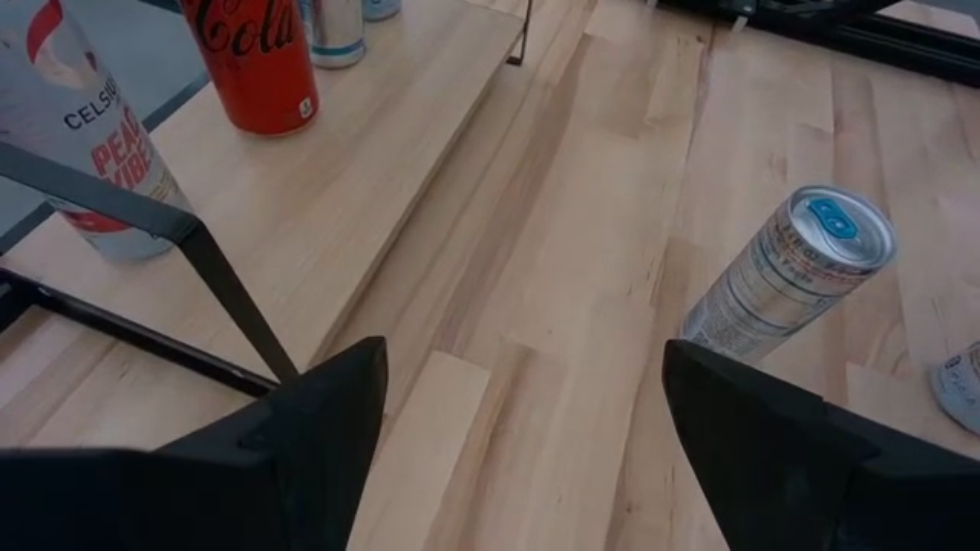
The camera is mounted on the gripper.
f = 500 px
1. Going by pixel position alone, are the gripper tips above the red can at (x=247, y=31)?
no
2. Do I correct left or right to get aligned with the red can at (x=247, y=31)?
left
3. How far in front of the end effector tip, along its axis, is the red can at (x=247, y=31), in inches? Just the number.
8.9
